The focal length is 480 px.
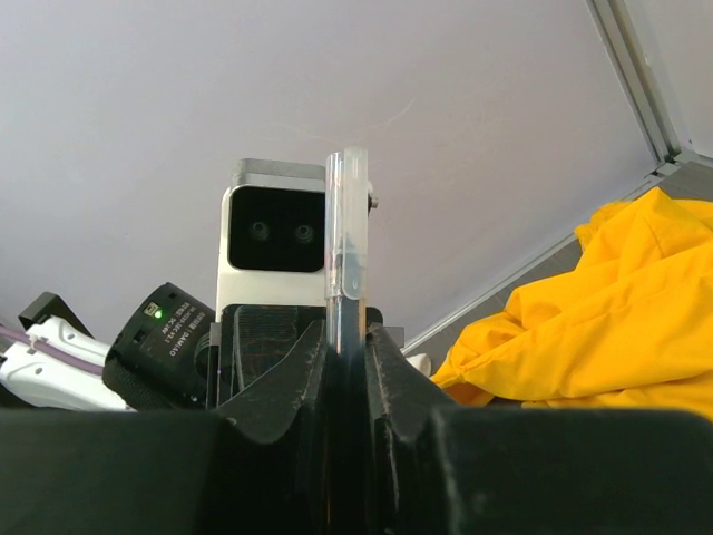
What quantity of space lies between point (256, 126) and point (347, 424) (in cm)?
64.5

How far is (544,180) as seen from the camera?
0.78 m

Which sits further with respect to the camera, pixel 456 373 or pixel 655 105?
pixel 655 105

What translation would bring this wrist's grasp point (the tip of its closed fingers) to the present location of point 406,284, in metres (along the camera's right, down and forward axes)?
(0.089, 0.010, 0.683)

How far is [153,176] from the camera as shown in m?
0.70

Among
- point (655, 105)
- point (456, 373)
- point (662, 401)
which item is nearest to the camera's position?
point (662, 401)

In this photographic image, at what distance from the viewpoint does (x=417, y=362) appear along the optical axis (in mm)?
717

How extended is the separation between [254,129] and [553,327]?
47.5cm

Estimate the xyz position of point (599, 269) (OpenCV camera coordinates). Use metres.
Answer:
(0.273, 0.002, 0.540)

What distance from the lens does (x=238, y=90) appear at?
665mm

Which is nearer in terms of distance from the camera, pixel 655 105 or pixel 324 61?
pixel 324 61

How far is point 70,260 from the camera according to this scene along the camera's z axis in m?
0.74

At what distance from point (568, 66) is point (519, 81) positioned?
0.245 ft

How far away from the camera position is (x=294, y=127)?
2.282 feet

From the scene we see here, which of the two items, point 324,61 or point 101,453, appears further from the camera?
point 324,61

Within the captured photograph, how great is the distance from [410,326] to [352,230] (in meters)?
0.77

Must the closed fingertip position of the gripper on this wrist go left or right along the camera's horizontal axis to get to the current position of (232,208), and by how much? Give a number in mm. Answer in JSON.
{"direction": "left", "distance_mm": 46}

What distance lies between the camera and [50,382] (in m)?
0.36

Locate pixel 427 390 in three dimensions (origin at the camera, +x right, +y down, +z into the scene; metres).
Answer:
(0.013, 0.023, 0.091)

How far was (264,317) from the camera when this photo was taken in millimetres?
179

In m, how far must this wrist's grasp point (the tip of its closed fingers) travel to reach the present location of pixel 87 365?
0.30

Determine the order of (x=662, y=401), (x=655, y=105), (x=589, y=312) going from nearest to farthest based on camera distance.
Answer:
(x=662, y=401), (x=589, y=312), (x=655, y=105)

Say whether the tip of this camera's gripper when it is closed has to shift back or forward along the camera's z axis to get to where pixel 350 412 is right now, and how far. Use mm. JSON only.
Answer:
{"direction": "back", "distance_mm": 44}

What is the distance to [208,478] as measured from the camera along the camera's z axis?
1.45 inches

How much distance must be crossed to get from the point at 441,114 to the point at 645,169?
0.36 metres

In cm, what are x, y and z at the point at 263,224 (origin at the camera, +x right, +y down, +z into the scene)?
(-3.9, -1.8, 20.1)

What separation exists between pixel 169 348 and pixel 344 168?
0.18 m
